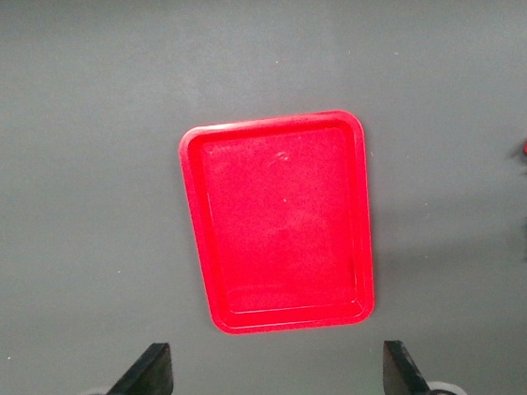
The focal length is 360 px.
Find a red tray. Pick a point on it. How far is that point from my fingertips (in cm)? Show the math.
Where the fingertips would meet: at (278, 365), depth ≈ 16.4 cm
Red tray: at (276, 186), depth ≈ 55.5 cm
Forward = object depth − fingertip depth = 55.5 − 16.4 = 39.1 cm
Right of the fingertips ≈ -2.8 cm
Down from the fingertips ≈ -12.6 cm
Total distance = √(forward² + right² + down²) = √(39.1² + (-2.8)² + (-12.6)²) = 41.2 cm
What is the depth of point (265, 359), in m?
0.636
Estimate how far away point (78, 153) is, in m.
0.546
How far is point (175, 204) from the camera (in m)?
0.565
